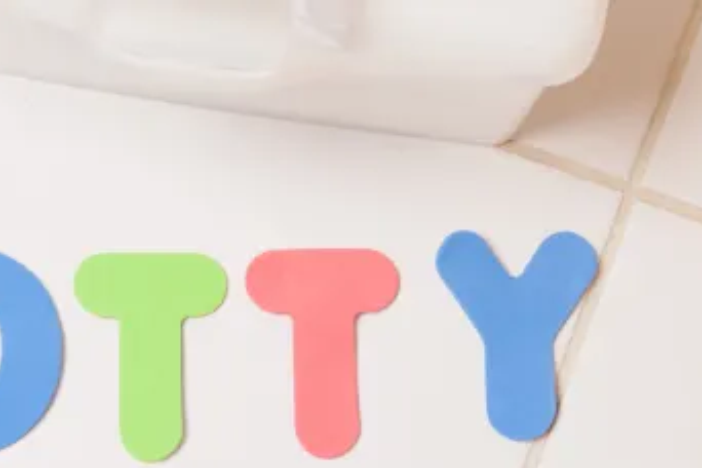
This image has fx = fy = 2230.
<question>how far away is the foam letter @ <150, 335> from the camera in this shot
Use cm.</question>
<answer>82.5 cm</answer>
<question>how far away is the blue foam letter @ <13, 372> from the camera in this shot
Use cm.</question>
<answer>82.2 cm</answer>
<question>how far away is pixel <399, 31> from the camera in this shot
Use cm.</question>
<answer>73.4 cm</answer>
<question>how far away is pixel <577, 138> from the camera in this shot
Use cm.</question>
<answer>84.2 cm</answer>
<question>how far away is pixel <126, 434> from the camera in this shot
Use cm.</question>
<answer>82.1 cm</answer>
